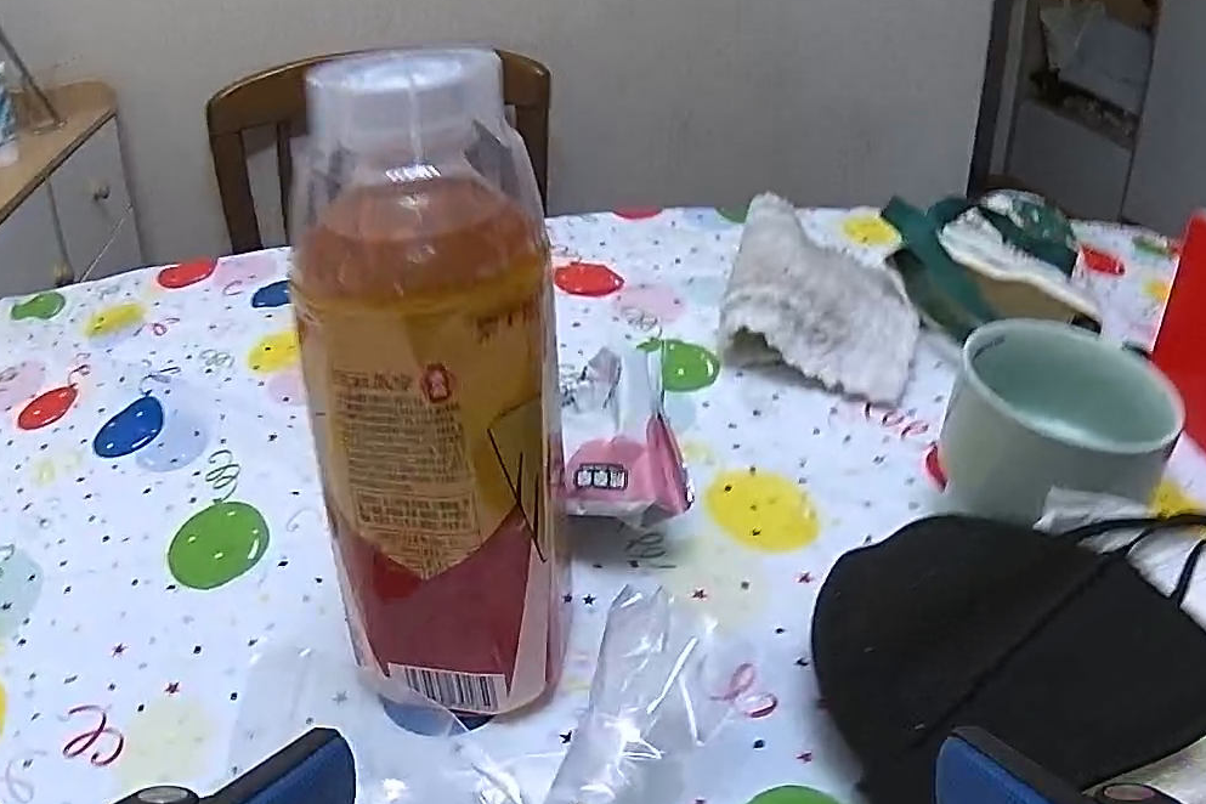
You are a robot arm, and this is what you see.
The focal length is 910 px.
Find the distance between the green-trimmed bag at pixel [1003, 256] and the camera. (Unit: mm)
472 mm

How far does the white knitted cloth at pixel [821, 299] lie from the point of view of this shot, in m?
0.438 m

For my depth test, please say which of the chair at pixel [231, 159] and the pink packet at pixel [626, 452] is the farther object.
The chair

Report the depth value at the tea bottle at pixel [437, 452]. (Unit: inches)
8.3 in

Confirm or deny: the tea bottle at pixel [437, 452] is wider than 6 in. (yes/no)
No

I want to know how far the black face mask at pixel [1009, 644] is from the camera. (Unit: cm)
25.1 cm

